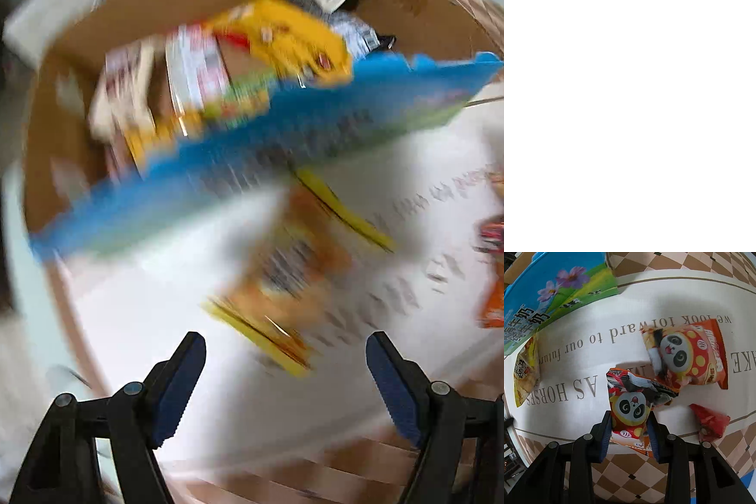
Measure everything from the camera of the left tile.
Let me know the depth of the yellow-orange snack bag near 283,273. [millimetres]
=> Approximately 200 mm.
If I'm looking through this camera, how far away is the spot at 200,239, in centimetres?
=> Depth: 21.1 cm.
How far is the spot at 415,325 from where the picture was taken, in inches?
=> Its depth is about 7.1 in.
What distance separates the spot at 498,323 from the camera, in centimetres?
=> 16.2 cm.
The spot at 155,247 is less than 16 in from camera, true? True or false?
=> True
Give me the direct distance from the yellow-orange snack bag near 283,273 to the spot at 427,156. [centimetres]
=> 16.6 cm
